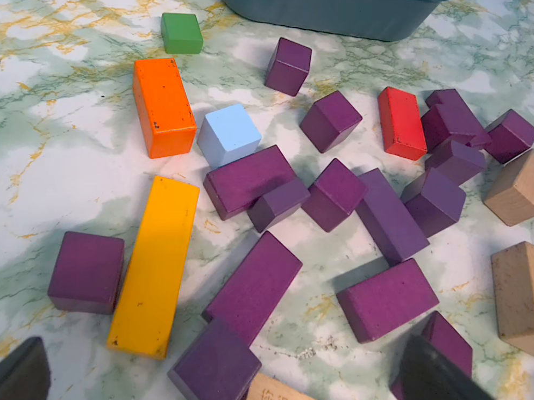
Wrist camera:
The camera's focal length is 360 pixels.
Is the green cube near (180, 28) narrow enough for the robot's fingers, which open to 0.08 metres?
Yes
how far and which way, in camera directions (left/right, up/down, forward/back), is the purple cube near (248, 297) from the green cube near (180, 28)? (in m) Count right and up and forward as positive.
(0.048, -0.172, -0.099)
